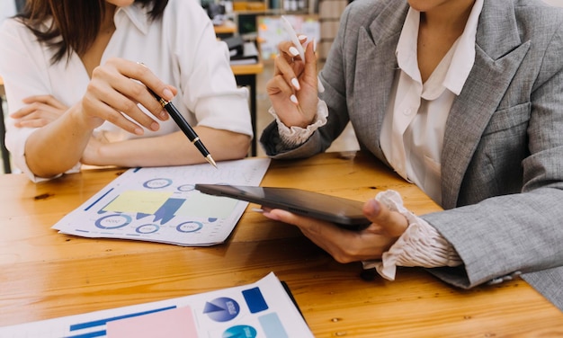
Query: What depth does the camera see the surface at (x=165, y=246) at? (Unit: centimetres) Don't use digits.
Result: Seventy-two centimetres.
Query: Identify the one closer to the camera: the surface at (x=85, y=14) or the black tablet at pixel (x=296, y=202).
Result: The black tablet at pixel (x=296, y=202).
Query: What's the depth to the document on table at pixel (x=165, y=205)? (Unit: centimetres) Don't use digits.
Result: Eighty centimetres.
